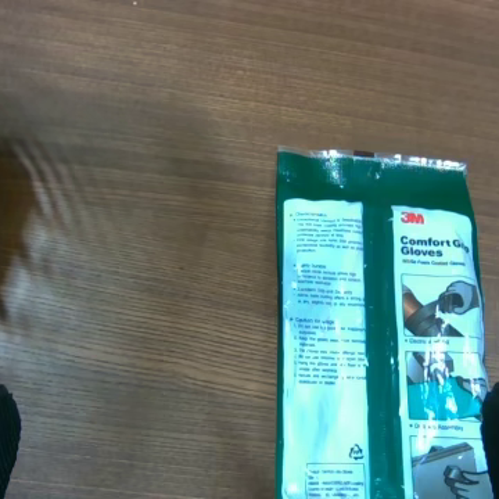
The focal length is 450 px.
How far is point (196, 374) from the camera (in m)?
0.263
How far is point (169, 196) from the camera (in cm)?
29.8
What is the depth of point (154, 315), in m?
0.272
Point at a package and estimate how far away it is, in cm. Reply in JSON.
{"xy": [383, 386], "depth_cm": 25.8}
